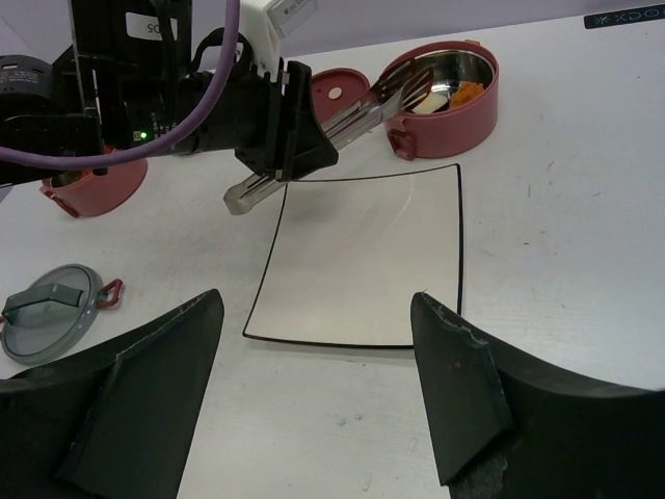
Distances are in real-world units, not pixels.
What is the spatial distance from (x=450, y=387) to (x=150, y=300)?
491 mm

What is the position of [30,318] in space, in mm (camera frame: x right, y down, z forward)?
(-406, 85, 541)

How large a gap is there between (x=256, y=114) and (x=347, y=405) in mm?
266

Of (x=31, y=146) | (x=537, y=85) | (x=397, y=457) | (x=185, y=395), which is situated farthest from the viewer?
(x=537, y=85)

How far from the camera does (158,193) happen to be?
634 millimetres

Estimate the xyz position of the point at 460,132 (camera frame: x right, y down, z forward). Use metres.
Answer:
(0.149, -0.143, 0.471)

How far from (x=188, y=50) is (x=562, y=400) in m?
0.294

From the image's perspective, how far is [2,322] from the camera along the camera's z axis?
22.55 inches

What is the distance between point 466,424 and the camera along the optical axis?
9.0cm

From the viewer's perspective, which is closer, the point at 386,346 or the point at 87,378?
the point at 87,378

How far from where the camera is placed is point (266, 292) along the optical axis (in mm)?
449

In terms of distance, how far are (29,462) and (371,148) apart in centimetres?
52.9

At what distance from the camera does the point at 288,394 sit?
1.295 ft

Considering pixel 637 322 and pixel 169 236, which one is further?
pixel 169 236

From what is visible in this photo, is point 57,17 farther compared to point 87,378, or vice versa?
point 57,17

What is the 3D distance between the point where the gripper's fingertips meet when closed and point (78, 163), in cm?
18.8

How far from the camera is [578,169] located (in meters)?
0.436

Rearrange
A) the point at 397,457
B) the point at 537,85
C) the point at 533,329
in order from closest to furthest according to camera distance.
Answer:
the point at 397,457
the point at 533,329
the point at 537,85

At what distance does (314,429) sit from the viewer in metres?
0.369

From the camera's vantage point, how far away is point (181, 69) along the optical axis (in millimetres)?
271

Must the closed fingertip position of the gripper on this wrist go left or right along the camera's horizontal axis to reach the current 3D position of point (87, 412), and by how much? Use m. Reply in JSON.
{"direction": "left", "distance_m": 0.035}

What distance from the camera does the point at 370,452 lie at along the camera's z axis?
34.5 centimetres

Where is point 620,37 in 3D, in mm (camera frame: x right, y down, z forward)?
(377, -285, 527)

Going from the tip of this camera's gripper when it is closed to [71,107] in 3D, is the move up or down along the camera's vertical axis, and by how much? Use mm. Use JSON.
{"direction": "up", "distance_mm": 110}

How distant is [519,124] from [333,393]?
38.7cm

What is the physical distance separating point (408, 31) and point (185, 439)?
71.4cm

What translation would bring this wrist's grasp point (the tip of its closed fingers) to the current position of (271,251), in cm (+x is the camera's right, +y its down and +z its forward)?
(-6.6, -2.2, 33.1)
